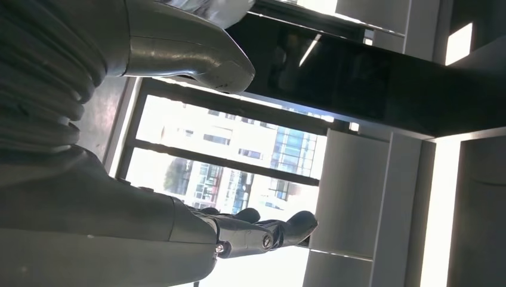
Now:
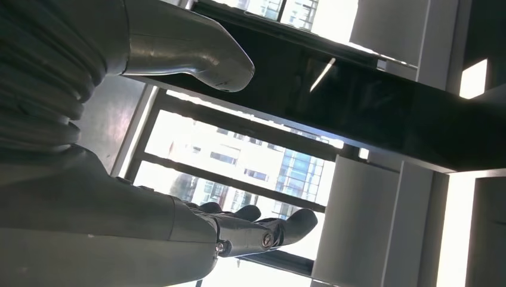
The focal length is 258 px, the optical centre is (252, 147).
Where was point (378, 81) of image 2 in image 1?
[365, 53]
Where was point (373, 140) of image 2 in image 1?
[361, 114]
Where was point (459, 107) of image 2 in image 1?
[439, 75]
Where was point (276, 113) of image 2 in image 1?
[264, 93]
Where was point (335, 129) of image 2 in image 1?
[324, 105]
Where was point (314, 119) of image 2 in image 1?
[301, 96]
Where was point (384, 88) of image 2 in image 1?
[368, 61]
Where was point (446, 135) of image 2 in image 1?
[428, 103]
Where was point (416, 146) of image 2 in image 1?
[400, 116]
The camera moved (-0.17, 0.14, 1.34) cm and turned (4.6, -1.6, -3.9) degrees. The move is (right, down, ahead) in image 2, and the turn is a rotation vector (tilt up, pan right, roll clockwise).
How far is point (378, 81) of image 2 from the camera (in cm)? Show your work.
Match in image 1: (365, 53)
Lens distortion: small
With the camera's turn undone = (365, 53) rotated by (-4.6, 1.6, 3.9) degrees = (376, 83)
Parallax in x = 376 - 378 = -2 px, too small to triangulate
Depth: about 41.5 cm
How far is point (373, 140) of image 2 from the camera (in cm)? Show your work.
Match in image 1: (361, 114)
Lens distortion: small
With the camera's turn undone = (361, 114) rotated by (-4.6, 1.6, 3.9) degrees = (370, 142)
Parallax in x = 370 - 373 = -3 px, too small to triangulate
Depth: about 40.1 cm
